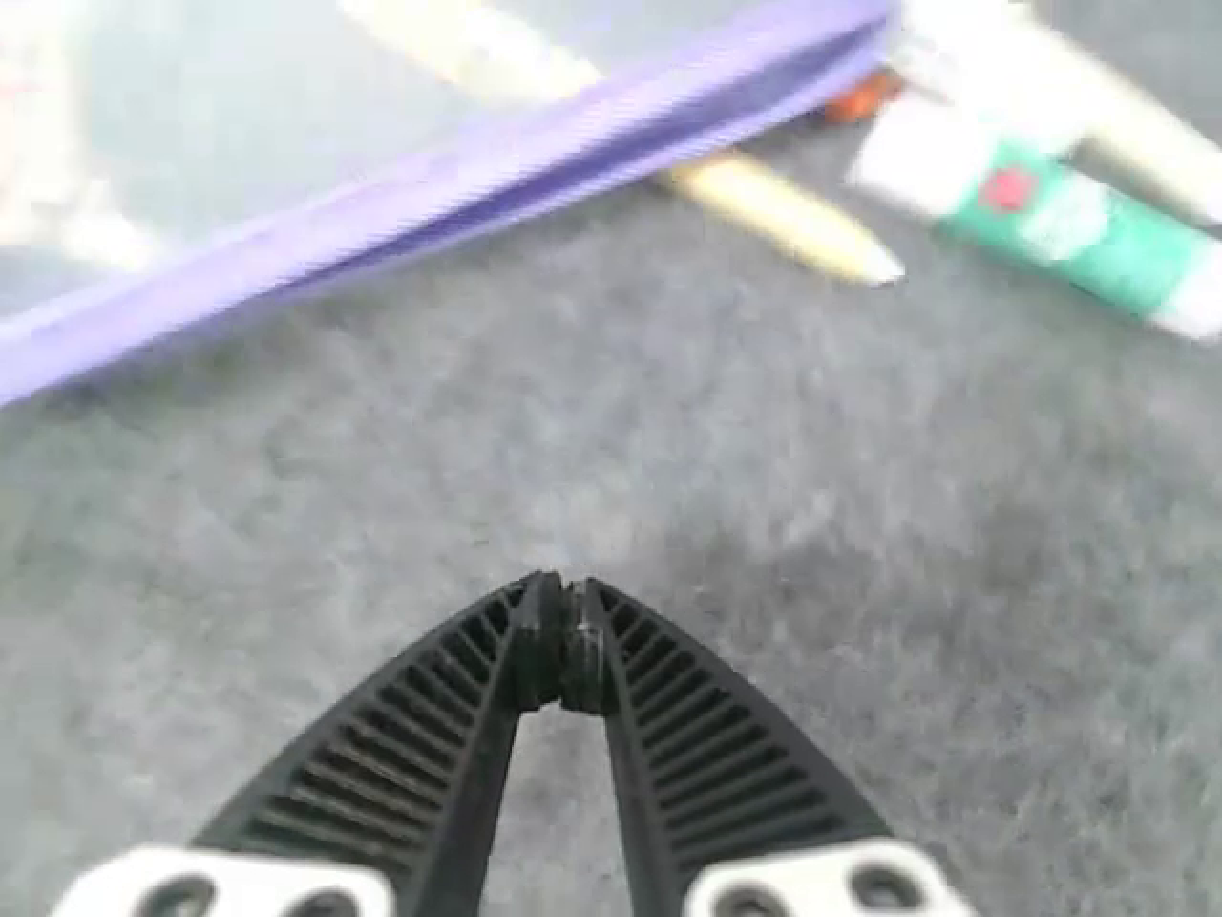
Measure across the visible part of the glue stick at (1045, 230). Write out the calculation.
True size ≈ 2.0 cm
Edges: (1029, 264), (1075, 172)
Size in pixels = sqrt((1075 - 1029)^2 + (264 - 172)^2) = 103 px
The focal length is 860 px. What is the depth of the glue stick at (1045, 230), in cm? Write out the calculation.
Distance from the camera = focal length * true size / size in pixels = 860 * 2.0 / 103 = 16.7 cm
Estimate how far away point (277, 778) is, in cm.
8.5
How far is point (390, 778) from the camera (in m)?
0.09
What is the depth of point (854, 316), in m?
0.18
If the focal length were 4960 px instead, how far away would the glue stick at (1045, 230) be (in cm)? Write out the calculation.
Distance from the camera = focal length * true size / size in pixels = 4960 * 2.0 / 103 = 96.3 cm
